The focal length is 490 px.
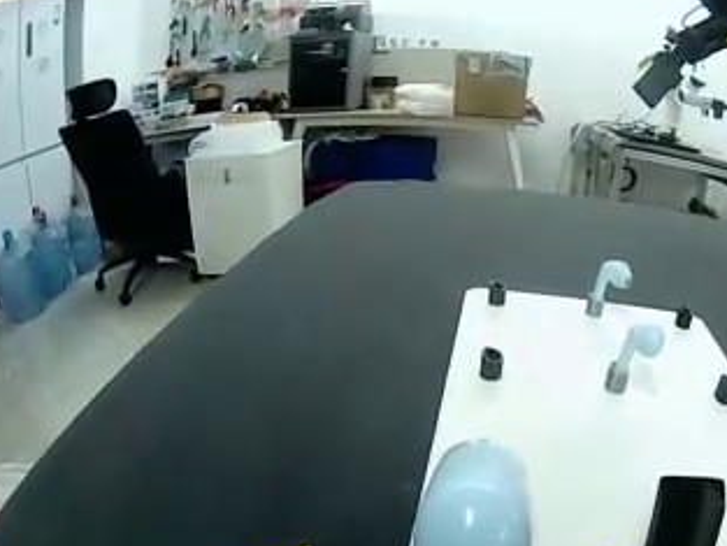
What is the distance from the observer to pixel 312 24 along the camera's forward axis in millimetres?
2580

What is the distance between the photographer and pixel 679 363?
0.219 m

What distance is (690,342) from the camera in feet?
0.783

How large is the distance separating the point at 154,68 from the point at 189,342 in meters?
3.754

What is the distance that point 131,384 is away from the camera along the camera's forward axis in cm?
24.5

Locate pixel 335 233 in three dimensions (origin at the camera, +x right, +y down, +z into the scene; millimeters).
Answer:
(-26, -37, 458)

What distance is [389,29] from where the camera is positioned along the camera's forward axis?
9.134 ft

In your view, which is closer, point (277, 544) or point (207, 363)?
point (277, 544)

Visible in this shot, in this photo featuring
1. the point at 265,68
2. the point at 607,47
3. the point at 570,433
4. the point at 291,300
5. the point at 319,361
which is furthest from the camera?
the point at 265,68

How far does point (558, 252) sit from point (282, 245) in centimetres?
24.3

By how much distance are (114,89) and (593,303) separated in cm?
220.4

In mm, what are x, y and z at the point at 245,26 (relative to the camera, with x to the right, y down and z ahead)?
(-873, -1709, 3017)

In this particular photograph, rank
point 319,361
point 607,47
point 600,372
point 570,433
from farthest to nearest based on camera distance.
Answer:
point 607,47 → point 319,361 → point 600,372 → point 570,433

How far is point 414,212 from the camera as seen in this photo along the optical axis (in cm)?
51.9

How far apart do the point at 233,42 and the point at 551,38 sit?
2.046 m

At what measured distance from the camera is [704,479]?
99 mm

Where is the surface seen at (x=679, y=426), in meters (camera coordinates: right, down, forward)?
(0.136, 0.063, 0.172)

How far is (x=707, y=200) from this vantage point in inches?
100.02

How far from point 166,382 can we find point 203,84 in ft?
11.311

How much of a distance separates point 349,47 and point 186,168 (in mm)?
1039

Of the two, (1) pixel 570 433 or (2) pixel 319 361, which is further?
(2) pixel 319 361

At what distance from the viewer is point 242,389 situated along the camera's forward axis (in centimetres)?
23.5
